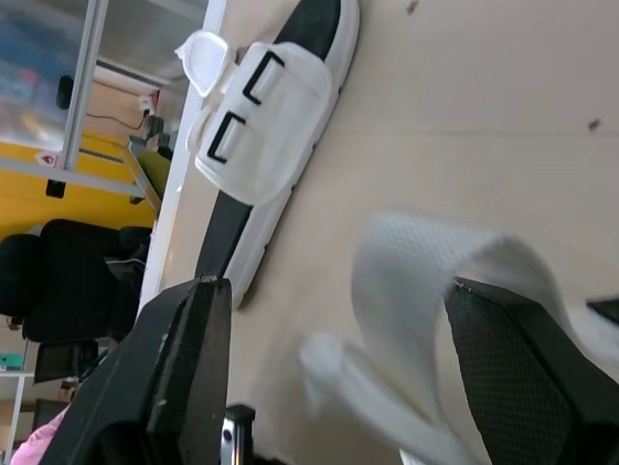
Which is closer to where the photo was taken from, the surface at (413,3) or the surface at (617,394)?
The surface at (617,394)
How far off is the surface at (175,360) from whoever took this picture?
0.062 metres
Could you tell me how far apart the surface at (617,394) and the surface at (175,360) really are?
0.064 metres
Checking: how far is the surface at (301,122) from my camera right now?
0.284 metres
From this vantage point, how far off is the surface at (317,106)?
0.282 metres
